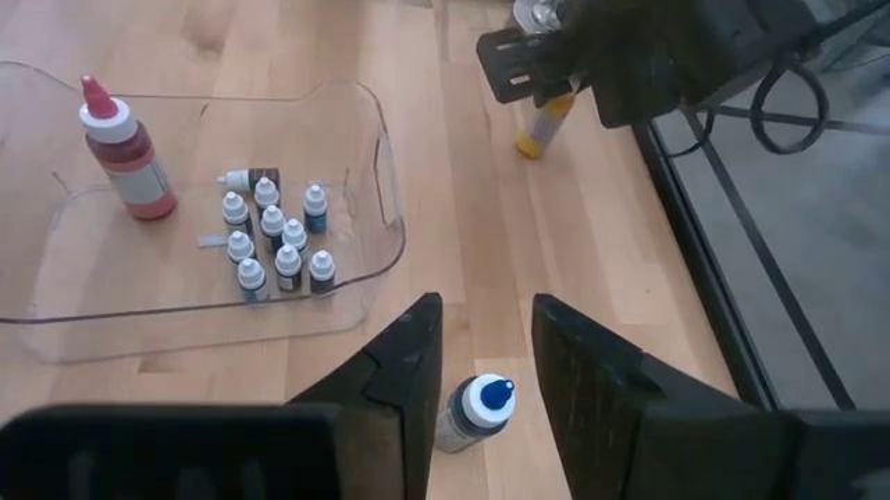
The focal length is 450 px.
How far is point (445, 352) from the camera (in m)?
0.350
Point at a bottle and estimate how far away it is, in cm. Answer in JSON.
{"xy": [118, 140], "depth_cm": 28.3}
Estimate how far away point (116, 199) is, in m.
0.355
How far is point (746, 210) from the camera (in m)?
1.856
